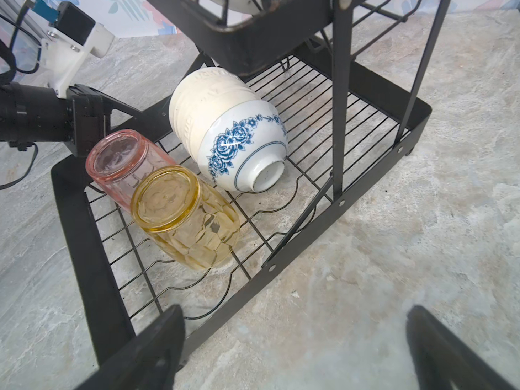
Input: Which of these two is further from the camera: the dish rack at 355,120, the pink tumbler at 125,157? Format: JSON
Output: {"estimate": "dish rack"}
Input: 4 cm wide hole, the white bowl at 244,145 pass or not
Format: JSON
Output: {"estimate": false}
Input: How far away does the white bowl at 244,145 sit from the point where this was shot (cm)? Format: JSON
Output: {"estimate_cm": 25.2}
